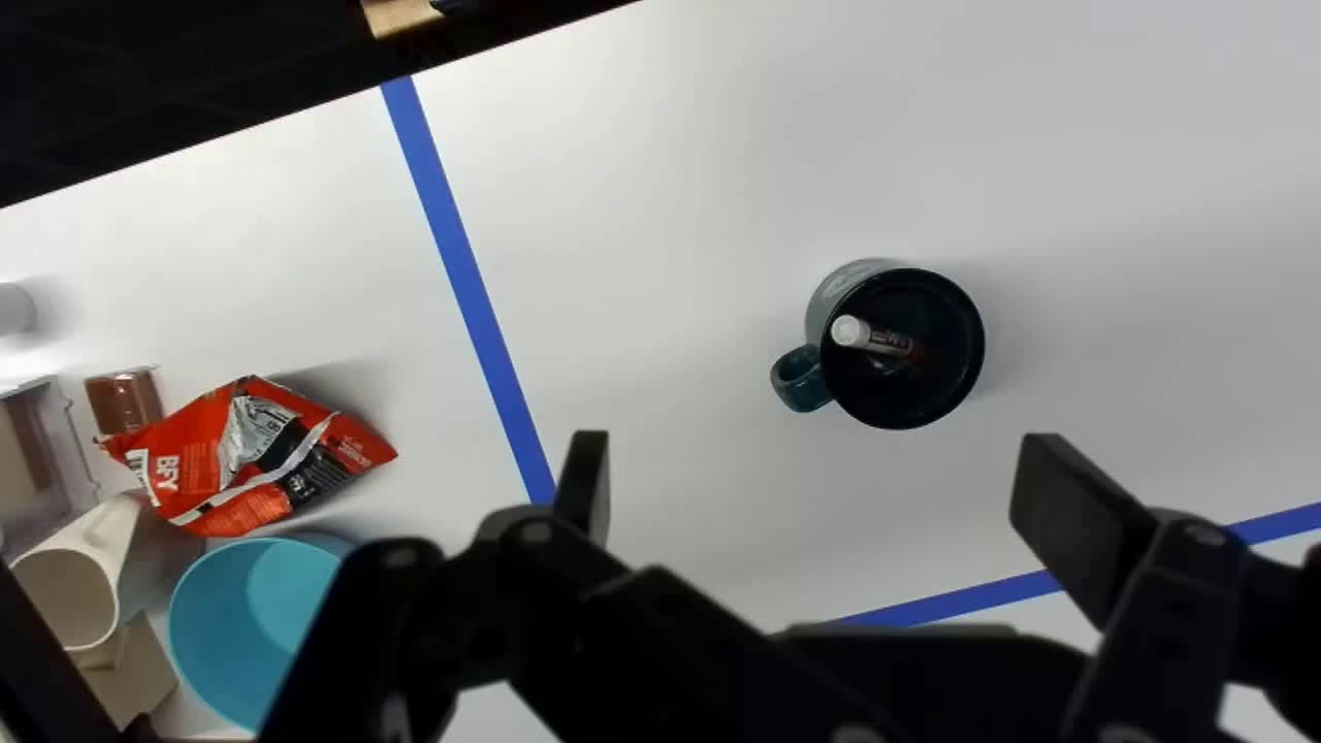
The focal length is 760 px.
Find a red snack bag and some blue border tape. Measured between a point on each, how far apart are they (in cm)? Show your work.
Red snack bag: pixel (254, 452), depth ~ 52.1 cm
Blue border tape: pixel (400, 94), depth ~ 52.5 cm
Offset across the image ~ 26.7 cm
Depth offset = 52.5 - 52.1 = 0.4 cm
Distance = sqrt(offset across the image**2 + depth offset**2) = sqrt(26.7**2 + 0.4**2) = 26.7 cm
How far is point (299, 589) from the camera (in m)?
0.631
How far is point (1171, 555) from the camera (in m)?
0.110
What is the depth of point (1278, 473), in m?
0.589
